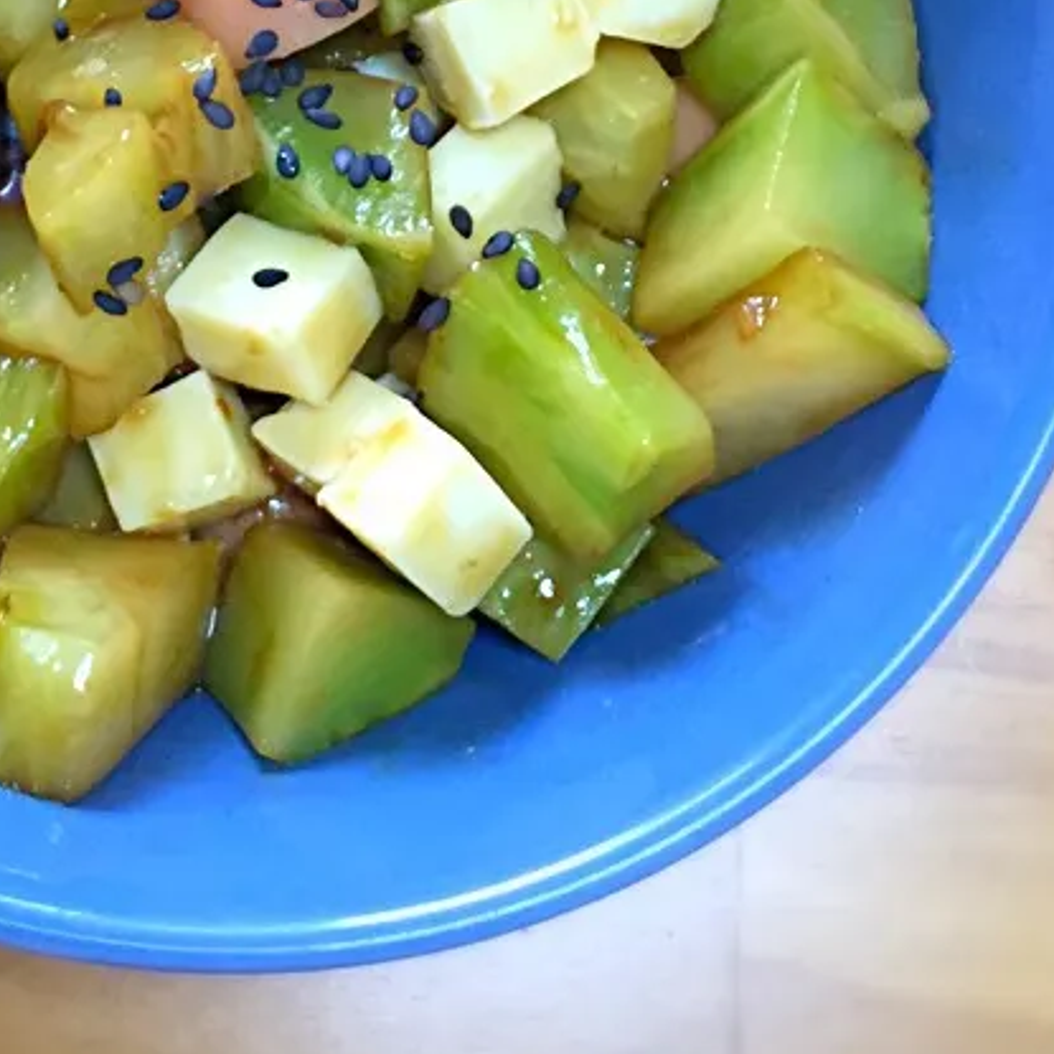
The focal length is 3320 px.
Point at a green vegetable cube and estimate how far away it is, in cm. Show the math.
Location: (562, 400)
Opposite edges: (463, 278), (653, 516)
Size in pixels = sqrt((653 - 463)^2 + (516 - 278)^2) = 305 px
Actual size ≈ 2.6 cm
Distance = focal length * actual size / size in pixels = 3320 * 2.6 / 305 = 28.3 cm
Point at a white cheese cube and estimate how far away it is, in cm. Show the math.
Location: (275, 308)
Opposite edges: (173, 288), (374, 328)
Size in pixels = sqrt((374 - 173)^2 + (328 - 288)^2) = 205 px
Actual size ≈ 1.7 cm
Distance = focal length * actual size / size in pixels = 3320 * 1.7 / 205 = 27.5 cm
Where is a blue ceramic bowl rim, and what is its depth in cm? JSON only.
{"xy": [49, 920], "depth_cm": 26.3}
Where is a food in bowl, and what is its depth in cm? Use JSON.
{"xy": [237, 120], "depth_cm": 28.5}
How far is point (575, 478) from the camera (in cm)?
27.6
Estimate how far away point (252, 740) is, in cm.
28.5
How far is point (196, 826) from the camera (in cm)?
27.9
